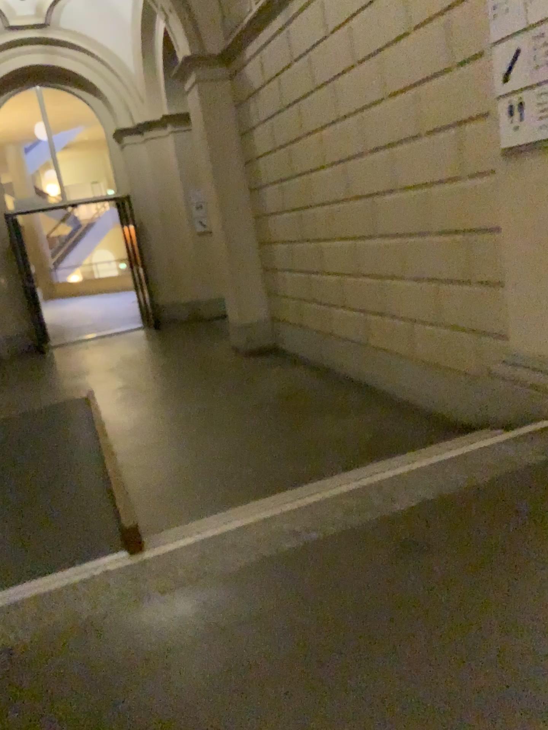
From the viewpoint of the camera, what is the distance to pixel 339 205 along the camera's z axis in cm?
466

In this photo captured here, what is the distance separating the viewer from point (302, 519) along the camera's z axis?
219cm

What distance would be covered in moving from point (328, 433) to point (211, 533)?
194 centimetres

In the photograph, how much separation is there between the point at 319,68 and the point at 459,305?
2.14 m

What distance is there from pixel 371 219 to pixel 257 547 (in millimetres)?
2818

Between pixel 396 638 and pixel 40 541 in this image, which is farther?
pixel 40 541

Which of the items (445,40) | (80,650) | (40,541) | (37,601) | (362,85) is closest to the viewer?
(80,650)

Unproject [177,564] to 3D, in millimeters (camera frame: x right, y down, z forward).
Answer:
(-317, 689, 2033)

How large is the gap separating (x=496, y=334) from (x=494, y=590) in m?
1.86

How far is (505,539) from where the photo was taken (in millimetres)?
1869

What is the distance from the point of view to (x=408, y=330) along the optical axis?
4.17 m

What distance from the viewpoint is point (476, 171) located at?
3.09m

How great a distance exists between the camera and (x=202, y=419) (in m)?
4.77

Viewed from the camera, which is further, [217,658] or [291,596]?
[291,596]

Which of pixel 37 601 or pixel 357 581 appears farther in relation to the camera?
pixel 37 601

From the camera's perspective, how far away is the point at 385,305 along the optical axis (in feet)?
14.4

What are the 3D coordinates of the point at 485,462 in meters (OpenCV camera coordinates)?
(0.83, 0.41, 2.40)

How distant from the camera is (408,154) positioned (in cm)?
364

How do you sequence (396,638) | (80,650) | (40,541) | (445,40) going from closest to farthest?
1. (396,638)
2. (80,650)
3. (40,541)
4. (445,40)

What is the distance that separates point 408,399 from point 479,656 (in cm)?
297

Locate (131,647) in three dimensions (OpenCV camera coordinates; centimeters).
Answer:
(-38, 79, 167)

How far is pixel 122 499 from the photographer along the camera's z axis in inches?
111

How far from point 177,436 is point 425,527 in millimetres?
2740
